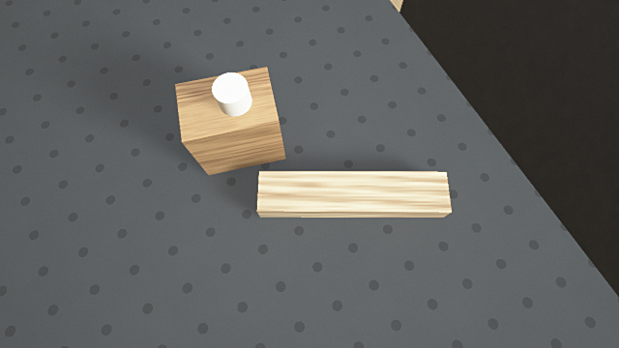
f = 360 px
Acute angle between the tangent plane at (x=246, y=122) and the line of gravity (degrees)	89
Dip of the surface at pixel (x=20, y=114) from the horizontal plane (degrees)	0
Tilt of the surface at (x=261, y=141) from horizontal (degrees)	90
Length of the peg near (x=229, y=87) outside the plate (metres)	0.018
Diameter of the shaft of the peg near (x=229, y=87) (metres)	0.024
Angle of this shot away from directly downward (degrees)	20
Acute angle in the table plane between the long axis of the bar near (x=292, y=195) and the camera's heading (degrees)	88
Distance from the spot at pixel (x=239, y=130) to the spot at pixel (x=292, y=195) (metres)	0.068
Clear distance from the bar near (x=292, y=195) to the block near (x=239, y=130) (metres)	0.014
